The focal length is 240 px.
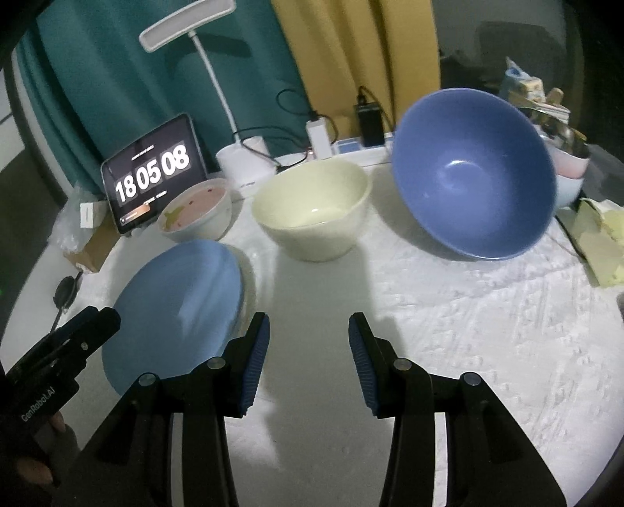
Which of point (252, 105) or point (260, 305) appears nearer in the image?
point (260, 305)

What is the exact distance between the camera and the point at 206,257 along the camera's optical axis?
0.258m

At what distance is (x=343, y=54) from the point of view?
0.865 ft

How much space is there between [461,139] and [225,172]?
367mm

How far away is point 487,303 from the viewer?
0.160m

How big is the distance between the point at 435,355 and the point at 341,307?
0.091m

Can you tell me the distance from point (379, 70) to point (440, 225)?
293 millimetres

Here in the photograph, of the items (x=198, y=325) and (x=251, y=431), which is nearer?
(x=251, y=431)

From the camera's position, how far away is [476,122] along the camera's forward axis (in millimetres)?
175

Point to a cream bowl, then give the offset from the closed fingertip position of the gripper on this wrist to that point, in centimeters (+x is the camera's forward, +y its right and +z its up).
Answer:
(312,211), offset (16.2, 0.3, 8.9)

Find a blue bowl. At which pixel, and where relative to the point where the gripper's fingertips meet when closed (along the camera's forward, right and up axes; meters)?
(472,172), offset (0.082, 0.181, 0.128)

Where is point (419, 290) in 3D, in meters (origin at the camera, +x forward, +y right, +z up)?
(0.191, 0.096, -0.032)

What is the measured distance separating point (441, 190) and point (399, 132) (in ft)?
0.277

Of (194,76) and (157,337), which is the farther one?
(194,76)

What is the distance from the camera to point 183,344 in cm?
20.1

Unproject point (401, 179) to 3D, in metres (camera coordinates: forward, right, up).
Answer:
(0.187, 0.078, 0.063)

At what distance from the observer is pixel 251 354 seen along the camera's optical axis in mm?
85

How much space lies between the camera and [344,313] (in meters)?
0.199

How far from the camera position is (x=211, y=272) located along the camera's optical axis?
0.814ft
